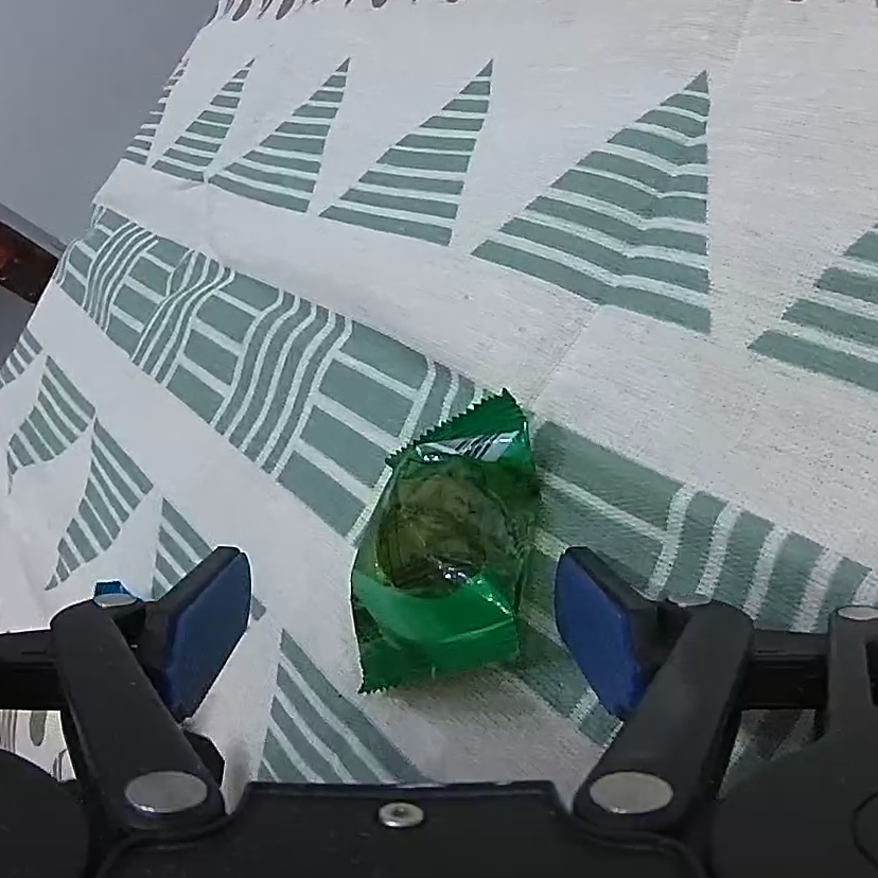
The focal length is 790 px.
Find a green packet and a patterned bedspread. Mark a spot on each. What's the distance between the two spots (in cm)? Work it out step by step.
Green packet: pixel (445, 543), depth ≈ 14.4 cm
Patterned bedspread: pixel (776, 117), depth ≈ 15.9 cm
Offset across the image ≈ 11.8 cm
Depth offset = 15.9 − 14.4 = 1.5 cm
Total distance = √(offset across the image² + depth offset²) = √(11.8² + 1.5²) = 11.9 cm
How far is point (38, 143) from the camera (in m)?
1.201
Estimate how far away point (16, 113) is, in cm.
116.0
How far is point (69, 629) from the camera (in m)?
0.085
